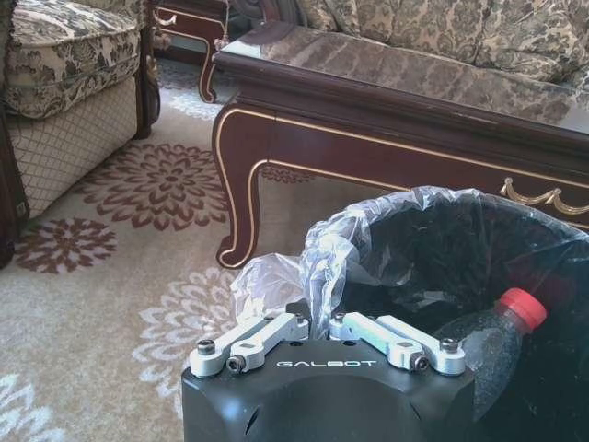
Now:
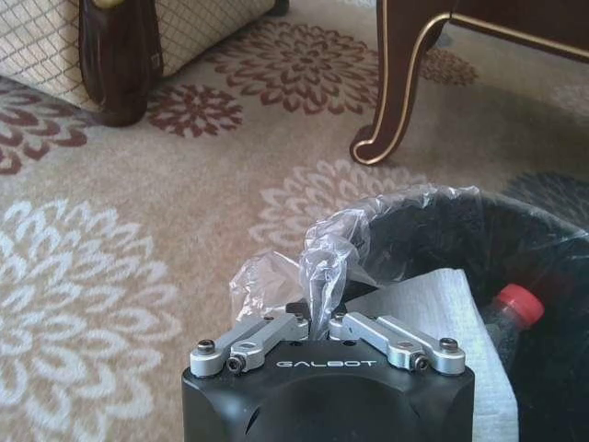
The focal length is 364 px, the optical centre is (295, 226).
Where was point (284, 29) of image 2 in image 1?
[149, 151]
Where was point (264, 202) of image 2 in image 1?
[144, 322]
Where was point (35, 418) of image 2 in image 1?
out of view
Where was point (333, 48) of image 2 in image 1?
[195, 164]
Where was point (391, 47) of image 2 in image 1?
[231, 182]
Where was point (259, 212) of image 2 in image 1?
[141, 333]
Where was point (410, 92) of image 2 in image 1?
[254, 210]
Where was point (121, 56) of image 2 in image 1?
out of view
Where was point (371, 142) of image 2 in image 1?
[232, 250]
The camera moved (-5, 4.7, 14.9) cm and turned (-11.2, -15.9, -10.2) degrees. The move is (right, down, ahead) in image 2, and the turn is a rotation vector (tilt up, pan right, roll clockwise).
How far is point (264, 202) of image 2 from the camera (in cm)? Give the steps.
Match in image 1: (144, 322)
Lens distortion: small
Corrected for the turn = (144, 322) rotated by (11.2, 15.9, 10.2) degrees = (248, 228)
Parallax in y = 228 - 202 = 26 px
Pixels from centre = 228 - 226 = 2 px
Depth = (focal length × move down - pixels from centre × move ahead) / parallax = (364 × 4.7 - 2 × 14.9) / 26 = (1710.8 - 29.8) / 26 = 1681 / 26 = 64.7 cm
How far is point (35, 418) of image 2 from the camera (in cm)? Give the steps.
Match in image 1: out of view, so can't triangulate
Depth by eye ≈ 38.1 cm
